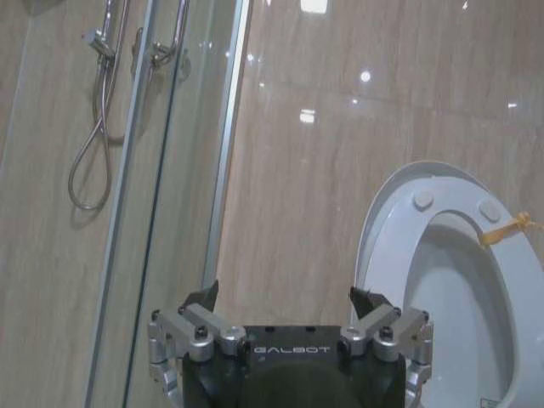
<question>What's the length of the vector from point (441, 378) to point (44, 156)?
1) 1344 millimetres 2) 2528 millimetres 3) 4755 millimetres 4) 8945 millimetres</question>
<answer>1)</answer>
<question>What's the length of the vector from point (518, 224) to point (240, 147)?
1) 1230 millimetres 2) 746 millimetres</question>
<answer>2)</answer>
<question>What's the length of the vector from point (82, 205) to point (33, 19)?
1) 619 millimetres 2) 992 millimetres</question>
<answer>1)</answer>
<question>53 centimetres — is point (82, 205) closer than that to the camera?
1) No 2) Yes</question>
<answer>1)</answer>
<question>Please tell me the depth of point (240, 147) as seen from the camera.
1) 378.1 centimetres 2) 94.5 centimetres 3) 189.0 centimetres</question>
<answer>2)</answer>
